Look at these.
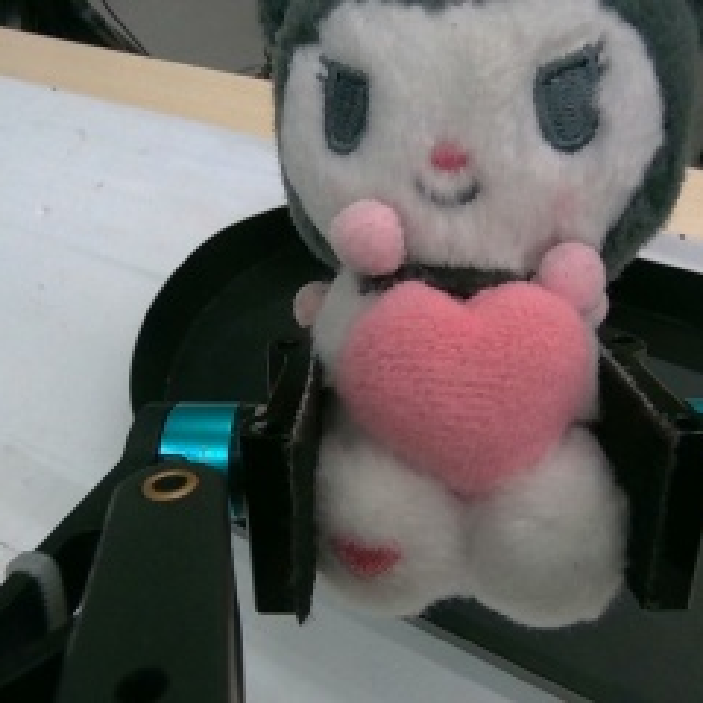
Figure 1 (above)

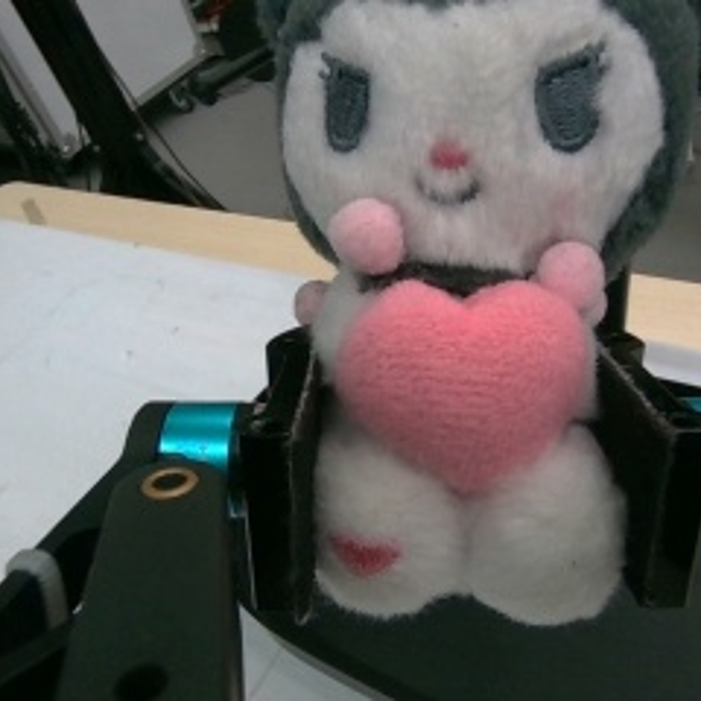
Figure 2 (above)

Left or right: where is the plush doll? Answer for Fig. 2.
Right.

